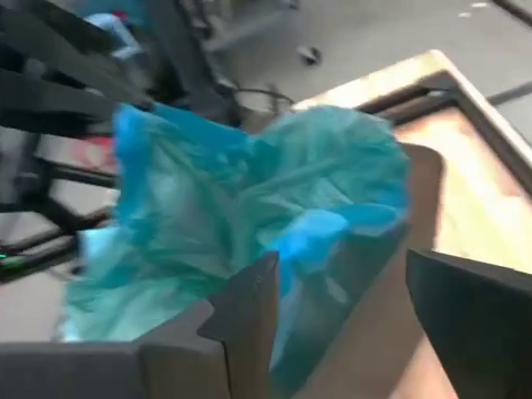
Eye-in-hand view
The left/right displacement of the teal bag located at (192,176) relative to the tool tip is 8 cm left.
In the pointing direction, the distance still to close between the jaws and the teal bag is 11 cm.
